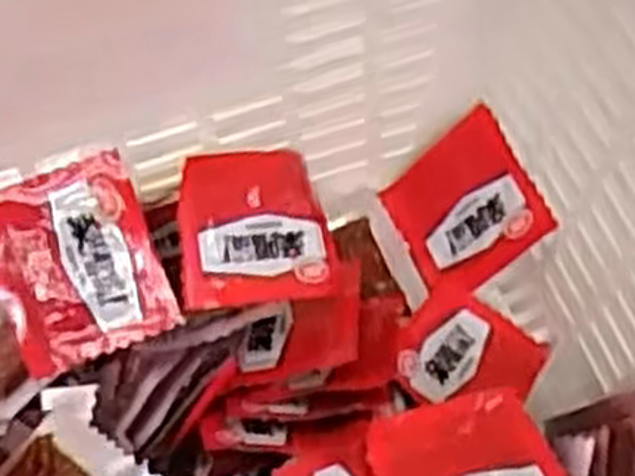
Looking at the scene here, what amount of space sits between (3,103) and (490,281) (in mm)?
215

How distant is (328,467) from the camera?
39.2 centimetres

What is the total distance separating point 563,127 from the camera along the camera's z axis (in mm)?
415

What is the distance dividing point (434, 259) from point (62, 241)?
0.524 feet

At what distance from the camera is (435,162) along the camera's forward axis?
0.487m

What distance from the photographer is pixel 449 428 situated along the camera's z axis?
41.3cm

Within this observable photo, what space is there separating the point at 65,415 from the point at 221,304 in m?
0.074

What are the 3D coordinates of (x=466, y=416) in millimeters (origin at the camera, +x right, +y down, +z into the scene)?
(55, 66, 419)

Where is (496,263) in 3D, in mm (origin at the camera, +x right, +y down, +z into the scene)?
(75, 11, 475)

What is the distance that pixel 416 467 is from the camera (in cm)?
39.9

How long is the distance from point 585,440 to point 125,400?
0.567 ft

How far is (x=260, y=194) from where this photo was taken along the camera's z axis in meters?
0.461

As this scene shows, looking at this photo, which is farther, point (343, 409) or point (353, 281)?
point (353, 281)

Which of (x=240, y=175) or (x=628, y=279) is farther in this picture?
(x=240, y=175)

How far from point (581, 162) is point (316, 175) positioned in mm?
125

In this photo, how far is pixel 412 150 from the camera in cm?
49.4

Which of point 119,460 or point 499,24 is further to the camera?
point 499,24

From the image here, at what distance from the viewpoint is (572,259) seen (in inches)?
17.63

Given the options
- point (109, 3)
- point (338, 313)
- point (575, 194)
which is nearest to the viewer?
point (109, 3)

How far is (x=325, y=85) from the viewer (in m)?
0.447

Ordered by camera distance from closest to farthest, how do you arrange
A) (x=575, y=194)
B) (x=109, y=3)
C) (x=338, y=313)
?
(x=109, y=3) < (x=575, y=194) < (x=338, y=313)

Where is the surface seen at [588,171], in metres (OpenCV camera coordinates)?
(0.098, -0.024, 0.410)

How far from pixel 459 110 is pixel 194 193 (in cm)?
11.7
